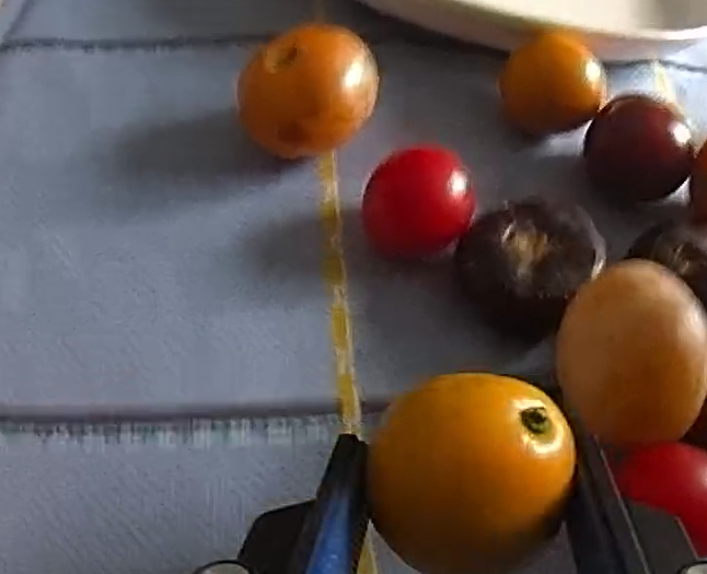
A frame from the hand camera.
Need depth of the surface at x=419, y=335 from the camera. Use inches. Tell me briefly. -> The depth of the surface at x=419, y=335 is 7.3 in.
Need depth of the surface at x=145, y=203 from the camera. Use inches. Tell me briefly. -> The depth of the surface at x=145, y=203 is 8.1 in.
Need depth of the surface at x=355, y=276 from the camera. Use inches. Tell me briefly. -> The depth of the surface at x=355, y=276 is 7.7 in.
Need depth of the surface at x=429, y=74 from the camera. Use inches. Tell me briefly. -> The depth of the surface at x=429, y=74 is 10.2 in.
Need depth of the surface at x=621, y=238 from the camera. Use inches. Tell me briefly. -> The depth of the surface at x=621, y=238 is 8.4 in.
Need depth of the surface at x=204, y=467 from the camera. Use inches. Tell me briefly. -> The depth of the surface at x=204, y=467 is 6.1 in.
